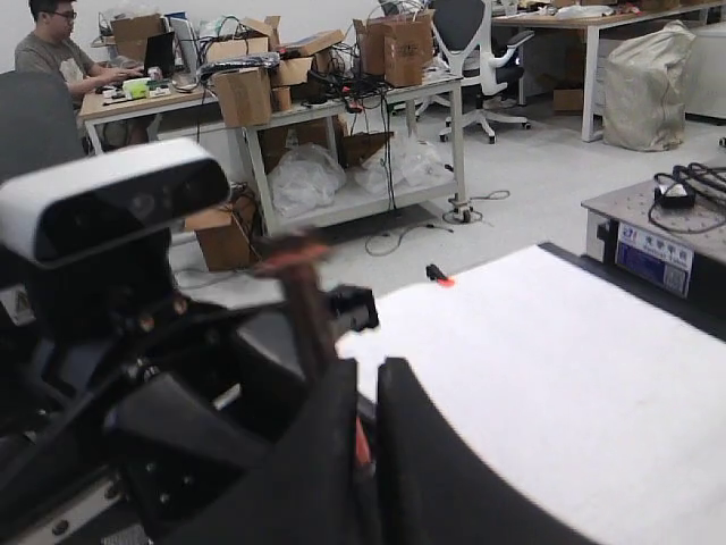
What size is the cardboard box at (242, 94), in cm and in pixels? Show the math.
True size: about 21.5 cm
Opposite edges: (239, 71), (248, 125)
Apparent size = sqrt((248 - 239)^2 + (125 - 71)^2) = 55 px
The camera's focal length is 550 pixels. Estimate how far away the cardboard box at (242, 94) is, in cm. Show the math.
Distance from the camera = focal length * true size / apparent size = 550 * 21.5 / 55 = 215.0 cm
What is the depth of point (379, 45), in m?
2.680
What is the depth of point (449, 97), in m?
2.763
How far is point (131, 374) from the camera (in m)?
0.163
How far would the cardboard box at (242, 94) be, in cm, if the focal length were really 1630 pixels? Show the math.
Distance from the camera = focal length * true size / apparent size = 1630 * 21.5 / 55 = 637.2 cm
